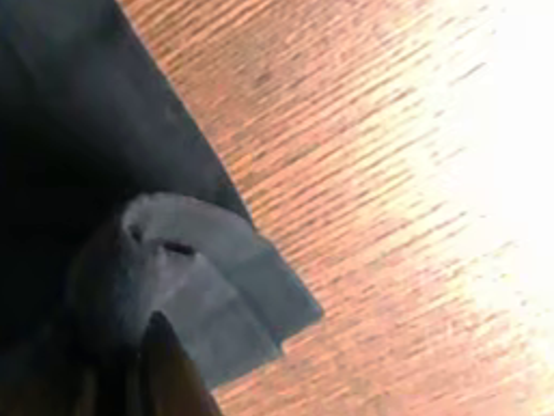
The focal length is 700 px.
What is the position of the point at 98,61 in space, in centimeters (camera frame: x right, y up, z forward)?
(-3.7, 3.1, 14.3)

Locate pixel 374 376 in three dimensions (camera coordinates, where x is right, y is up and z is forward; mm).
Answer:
(23, -43, 186)

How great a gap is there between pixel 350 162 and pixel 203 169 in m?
0.033

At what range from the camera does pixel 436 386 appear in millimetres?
190

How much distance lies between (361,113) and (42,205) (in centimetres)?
7.3

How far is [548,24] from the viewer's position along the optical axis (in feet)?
0.526

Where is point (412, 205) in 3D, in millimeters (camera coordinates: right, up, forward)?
(29, 0, 170)

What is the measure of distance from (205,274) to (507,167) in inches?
2.78

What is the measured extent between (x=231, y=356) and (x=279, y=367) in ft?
0.042

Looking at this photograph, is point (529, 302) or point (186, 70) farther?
point (529, 302)

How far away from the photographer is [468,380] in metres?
0.191

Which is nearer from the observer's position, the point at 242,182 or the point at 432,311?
the point at 242,182

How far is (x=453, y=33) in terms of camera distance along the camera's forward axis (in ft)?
0.515

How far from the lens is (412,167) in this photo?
16.7 centimetres

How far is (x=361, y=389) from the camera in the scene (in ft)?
0.614

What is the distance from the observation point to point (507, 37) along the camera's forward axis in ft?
0.524

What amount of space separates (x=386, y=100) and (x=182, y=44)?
4.6cm

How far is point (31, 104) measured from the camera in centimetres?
14.3

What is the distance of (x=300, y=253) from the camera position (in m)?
0.170

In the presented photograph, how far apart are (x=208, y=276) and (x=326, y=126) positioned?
43mm

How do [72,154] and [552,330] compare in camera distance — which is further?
[552,330]
